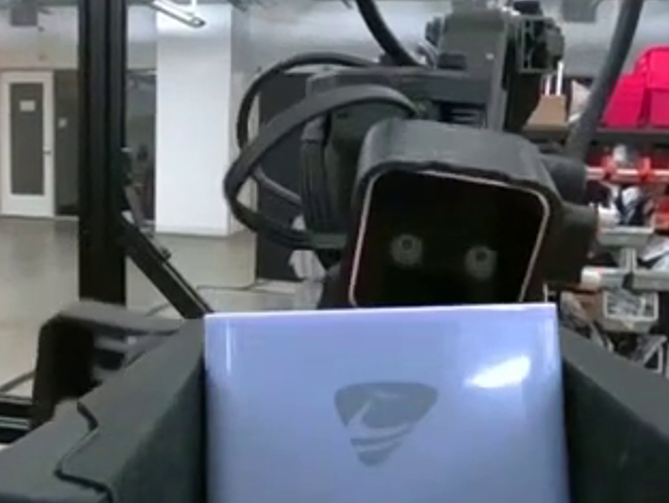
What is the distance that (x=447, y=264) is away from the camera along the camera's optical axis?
0.562ft

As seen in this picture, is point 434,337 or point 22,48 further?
point 22,48

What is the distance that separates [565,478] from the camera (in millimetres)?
89

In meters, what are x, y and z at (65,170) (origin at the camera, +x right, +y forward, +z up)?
(-2.222, 5.529, 0.671)

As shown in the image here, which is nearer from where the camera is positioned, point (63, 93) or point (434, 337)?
point (434, 337)

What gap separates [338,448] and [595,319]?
235.9cm

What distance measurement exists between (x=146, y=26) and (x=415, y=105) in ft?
18.033

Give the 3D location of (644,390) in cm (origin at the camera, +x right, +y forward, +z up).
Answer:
(3.5, 8.0, -1.6)

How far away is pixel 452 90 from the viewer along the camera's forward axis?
0.226m

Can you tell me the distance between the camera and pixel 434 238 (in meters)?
0.168

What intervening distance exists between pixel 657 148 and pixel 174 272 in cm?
186.8

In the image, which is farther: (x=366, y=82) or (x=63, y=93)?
(x=63, y=93)

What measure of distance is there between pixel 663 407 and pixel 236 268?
15.927 ft

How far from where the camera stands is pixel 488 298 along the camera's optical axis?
17.5 cm

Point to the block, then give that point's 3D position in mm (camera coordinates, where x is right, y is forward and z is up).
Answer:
[379, 429], at (5, 80, -20)

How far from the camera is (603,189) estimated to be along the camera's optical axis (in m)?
2.080

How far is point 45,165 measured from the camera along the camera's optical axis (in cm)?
552.1

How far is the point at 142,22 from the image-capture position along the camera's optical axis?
5.219 meters
